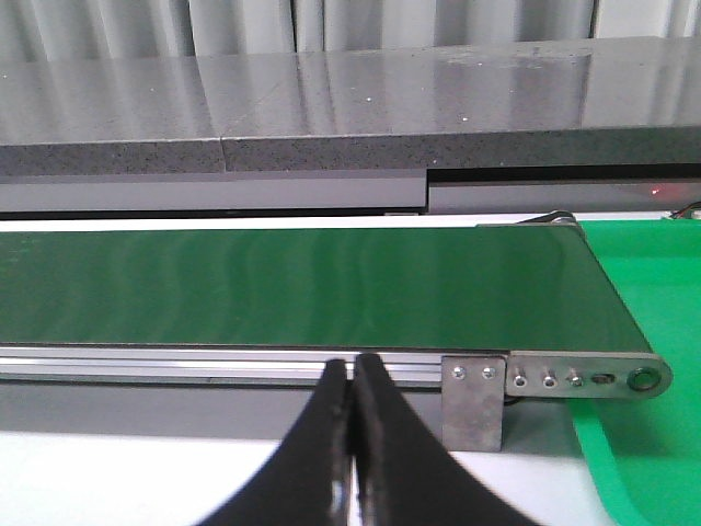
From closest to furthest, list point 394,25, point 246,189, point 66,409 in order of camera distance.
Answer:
point 66,409
point 246,189
point 394,25

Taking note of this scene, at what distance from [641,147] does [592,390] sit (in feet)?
1.14

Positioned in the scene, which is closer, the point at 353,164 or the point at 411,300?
the point at 411,300

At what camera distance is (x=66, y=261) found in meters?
0.40

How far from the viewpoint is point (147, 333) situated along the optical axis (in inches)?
12.50

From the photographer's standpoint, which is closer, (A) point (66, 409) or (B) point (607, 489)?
(B) point (607, 489)

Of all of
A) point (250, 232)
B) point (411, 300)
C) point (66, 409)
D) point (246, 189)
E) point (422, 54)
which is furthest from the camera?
point (422, 54)

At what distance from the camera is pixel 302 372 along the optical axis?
30.3 centimetres

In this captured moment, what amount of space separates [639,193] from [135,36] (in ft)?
3.43

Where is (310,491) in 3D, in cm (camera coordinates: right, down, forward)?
(-0.5, 3.0, 6.8)

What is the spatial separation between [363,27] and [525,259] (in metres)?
0.89

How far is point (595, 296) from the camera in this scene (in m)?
0.33

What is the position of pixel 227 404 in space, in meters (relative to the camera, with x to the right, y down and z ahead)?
(-0.080, 0.104, 0.363)

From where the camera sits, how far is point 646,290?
0.45 meters

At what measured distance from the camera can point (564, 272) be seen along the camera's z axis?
0.35 m

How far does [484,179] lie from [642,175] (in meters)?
0.16

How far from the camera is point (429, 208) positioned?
61.3 cm

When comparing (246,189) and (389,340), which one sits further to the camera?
(246,189)

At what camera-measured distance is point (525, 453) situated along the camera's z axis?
314 millimetres

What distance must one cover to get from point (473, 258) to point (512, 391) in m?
0.11

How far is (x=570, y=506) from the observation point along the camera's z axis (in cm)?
28.2

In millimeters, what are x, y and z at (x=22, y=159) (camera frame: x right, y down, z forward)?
(-367, -103, 616)

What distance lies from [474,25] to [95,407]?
1021 millimetres
